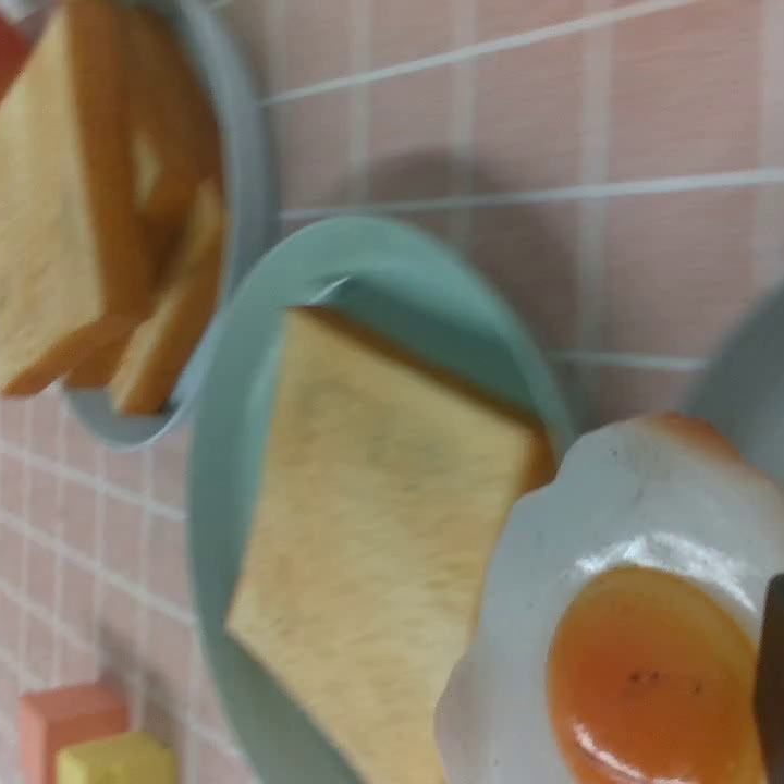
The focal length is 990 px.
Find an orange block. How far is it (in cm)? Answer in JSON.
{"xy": [73, 714], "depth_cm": 42.9}
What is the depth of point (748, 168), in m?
0.206
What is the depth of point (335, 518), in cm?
28.6
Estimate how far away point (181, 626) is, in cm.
40.3
